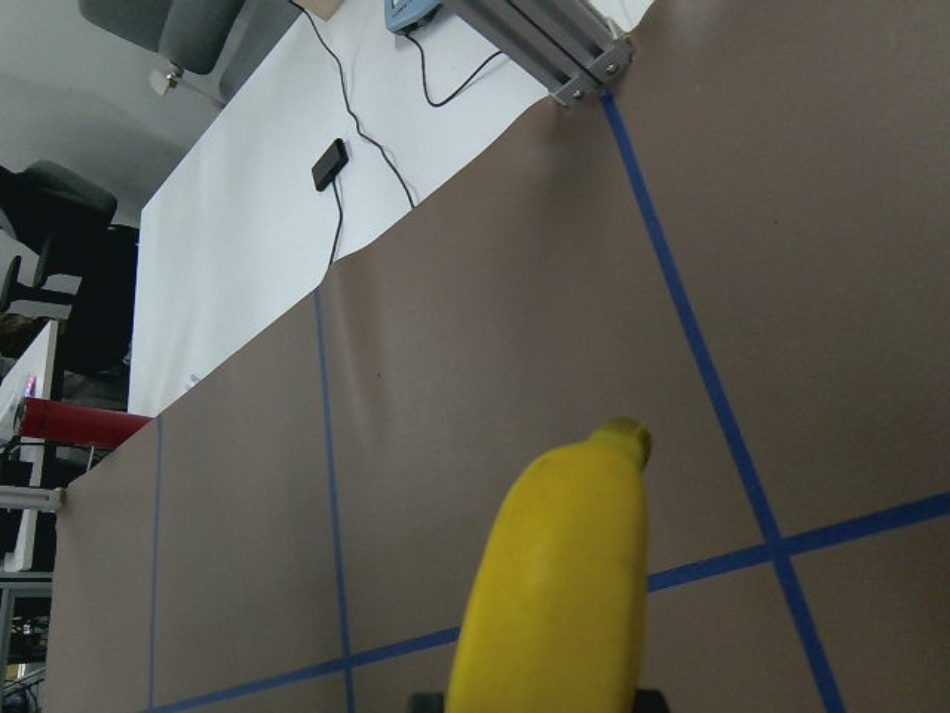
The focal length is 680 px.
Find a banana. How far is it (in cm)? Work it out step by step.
Location: (552, 627)
Opposite edges: (481, 564), (645, 569)
Size in pixels = √((645 - 481)² + (569 - 564)²) = 164 px
Actual size ≈ 3.5 cm
Distance = focal length × actual size / size in pixels = 680 × 3.5 / 164 = 14.5 cm
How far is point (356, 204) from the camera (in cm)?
96.7
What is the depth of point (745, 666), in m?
0.381
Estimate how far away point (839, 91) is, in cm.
41.6
